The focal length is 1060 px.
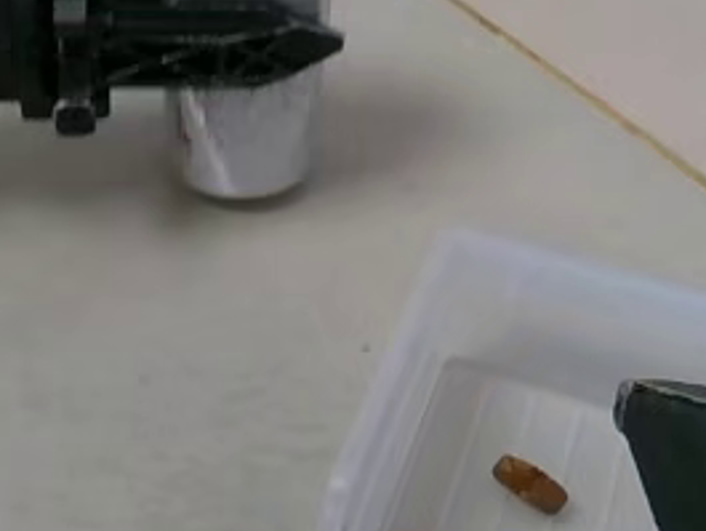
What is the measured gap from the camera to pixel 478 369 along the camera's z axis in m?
0.31

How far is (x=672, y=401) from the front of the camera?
0.324ft

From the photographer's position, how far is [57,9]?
11.54 inches

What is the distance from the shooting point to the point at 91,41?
0.30m

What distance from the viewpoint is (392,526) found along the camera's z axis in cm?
27.5

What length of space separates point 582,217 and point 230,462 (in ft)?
0.49

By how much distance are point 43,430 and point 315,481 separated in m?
0.08

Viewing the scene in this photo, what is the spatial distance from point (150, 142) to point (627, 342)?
173 mm

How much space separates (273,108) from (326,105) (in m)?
0.06

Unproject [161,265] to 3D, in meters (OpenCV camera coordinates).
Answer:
(-0.061, 0.000, 0.332)

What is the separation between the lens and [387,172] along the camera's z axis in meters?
0.37

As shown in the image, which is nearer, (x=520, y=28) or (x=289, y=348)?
(x=289, y=348)

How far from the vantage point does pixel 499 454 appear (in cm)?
29.2

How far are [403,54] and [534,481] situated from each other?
0.20 metres

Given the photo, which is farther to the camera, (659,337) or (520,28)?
(520,28)

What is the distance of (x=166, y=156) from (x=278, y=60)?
2.62 inches

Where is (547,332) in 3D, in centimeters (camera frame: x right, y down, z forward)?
(5.6, 2.0, 31.9)

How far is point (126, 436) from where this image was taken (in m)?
0.29

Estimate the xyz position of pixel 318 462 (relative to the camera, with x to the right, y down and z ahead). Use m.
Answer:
(-0.010, 0.054, 0.286)

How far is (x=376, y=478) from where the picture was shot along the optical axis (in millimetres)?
283
